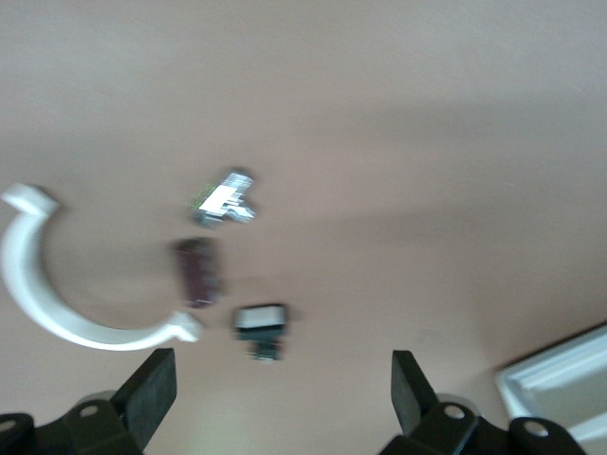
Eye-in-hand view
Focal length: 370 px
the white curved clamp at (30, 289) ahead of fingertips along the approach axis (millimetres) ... 170
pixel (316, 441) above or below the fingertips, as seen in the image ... below
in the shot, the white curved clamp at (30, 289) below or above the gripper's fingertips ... above
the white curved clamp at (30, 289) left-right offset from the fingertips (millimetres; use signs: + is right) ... -243
